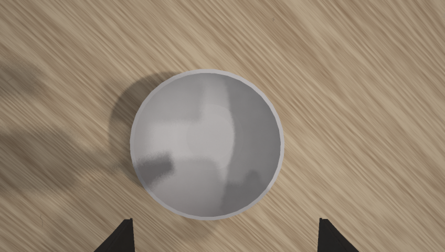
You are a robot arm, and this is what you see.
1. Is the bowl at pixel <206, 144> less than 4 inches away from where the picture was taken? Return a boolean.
false
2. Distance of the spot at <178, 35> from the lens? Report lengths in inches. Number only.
8.6
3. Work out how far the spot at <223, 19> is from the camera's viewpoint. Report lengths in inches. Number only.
8.5
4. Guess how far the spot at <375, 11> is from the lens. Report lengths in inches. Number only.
8.5
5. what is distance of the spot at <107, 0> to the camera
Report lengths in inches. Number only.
8.4
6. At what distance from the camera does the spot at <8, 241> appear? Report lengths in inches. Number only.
9.6
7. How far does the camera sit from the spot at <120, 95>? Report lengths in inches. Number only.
8.9
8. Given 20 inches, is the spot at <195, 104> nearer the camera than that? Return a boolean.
true
